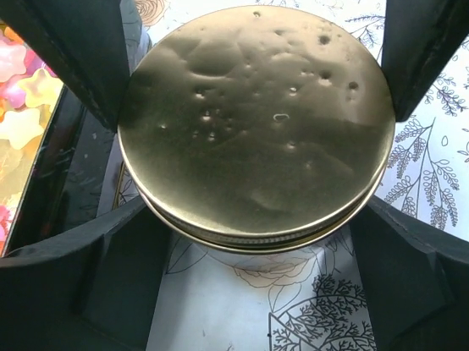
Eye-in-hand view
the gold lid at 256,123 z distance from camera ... 9.2 centimeters
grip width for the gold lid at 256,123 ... 7.8 centimeters
